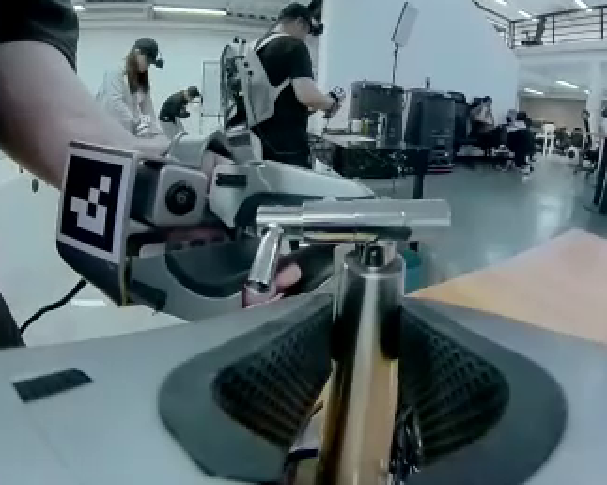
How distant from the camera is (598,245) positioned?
0.488 metres

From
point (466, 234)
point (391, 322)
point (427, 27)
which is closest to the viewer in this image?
point (391, 322)

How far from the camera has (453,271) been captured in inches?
57.03

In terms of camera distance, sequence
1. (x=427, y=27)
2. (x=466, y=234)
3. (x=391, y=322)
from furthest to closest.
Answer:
(x=427, y=27) → (x=466, y=234) → (x=391, y=322)

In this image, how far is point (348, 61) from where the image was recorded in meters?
2.446

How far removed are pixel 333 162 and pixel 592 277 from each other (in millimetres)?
1212

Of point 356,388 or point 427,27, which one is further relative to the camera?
point 427,27

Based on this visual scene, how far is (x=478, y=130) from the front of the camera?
3.560 metres

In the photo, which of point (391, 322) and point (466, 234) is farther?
point (466, 234)

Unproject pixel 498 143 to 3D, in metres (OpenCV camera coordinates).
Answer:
(2.956, -1.396, 3.464)

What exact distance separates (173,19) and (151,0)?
0.526 meters

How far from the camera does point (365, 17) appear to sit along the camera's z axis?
228.3 centimetres

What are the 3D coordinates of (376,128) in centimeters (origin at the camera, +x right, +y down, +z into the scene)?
(49.8, -78.7, 182.3)

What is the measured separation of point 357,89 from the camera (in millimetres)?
2608

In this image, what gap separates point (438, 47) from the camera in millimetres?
2814

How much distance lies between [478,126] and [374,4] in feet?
8.199

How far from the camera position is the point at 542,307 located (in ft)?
1.211

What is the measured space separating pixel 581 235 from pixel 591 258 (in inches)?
5.68

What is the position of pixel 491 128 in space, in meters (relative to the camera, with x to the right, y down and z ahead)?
(2.858, -1.648, 3.469)

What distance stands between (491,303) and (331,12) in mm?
2858

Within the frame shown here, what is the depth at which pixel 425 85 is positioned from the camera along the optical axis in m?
2.972

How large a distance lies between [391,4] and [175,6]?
11.654ft
